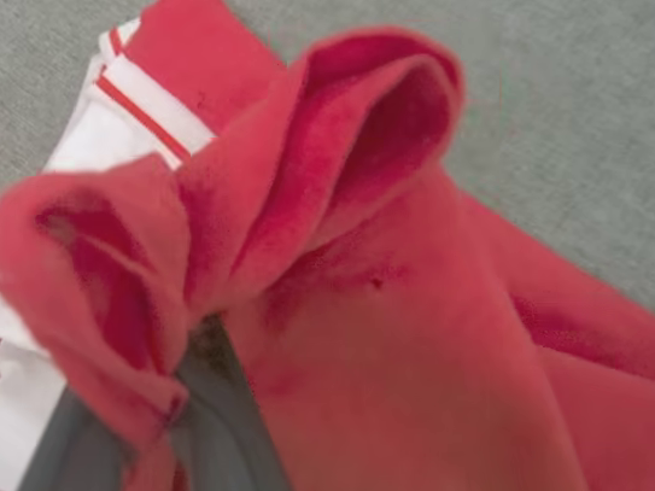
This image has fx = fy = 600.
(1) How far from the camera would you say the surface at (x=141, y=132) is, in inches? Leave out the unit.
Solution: 6.4
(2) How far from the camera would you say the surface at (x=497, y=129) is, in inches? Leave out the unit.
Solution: 7.7
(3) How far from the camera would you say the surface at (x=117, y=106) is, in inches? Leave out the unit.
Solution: 6.5
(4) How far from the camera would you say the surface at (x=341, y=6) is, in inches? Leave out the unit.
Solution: 8.1
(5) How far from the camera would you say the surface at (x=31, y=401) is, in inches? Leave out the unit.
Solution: 5.4
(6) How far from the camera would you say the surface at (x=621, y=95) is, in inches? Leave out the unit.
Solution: 8.0
